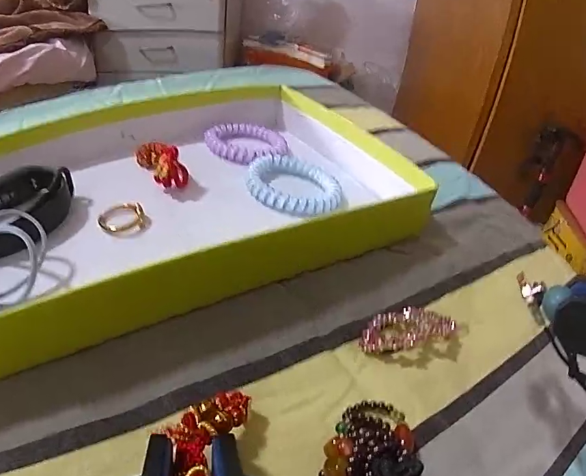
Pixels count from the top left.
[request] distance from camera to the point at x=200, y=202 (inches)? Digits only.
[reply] 8.6
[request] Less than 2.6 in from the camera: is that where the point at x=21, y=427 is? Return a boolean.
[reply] False
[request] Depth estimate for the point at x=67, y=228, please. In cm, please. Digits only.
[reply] 18.6
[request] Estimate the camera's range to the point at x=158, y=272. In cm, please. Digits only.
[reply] 13.3
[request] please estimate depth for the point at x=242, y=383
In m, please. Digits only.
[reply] 0.141
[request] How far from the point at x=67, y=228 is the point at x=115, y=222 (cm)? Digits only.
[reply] 2.4
